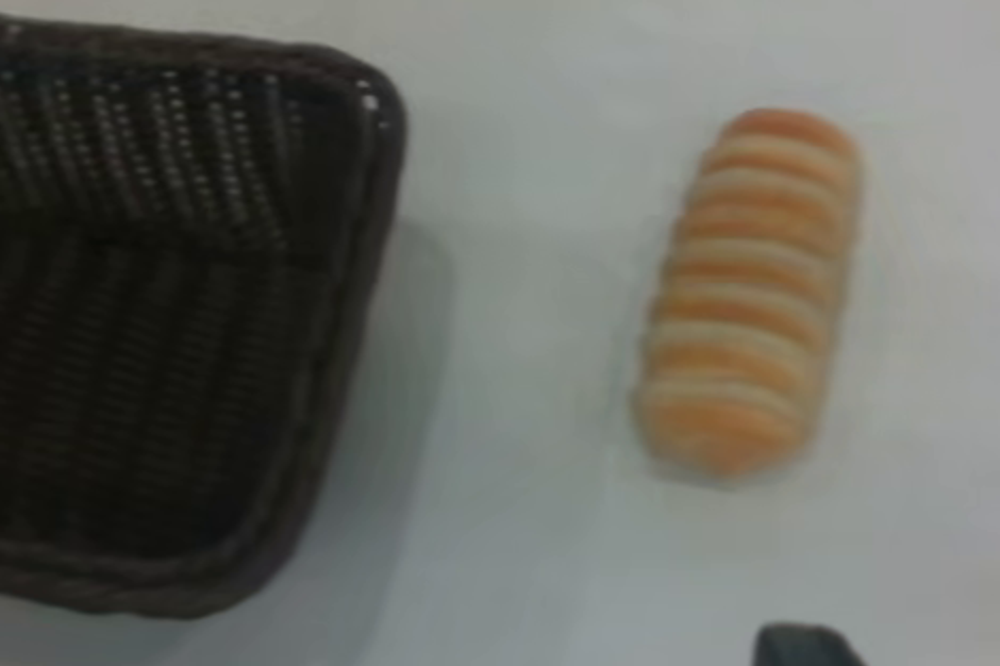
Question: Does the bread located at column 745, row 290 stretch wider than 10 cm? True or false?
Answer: false

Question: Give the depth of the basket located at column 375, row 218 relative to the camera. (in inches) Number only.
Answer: 15.7

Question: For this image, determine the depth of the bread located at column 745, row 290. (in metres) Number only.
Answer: 0.440

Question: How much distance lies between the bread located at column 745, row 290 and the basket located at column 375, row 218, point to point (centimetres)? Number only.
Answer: 13.1

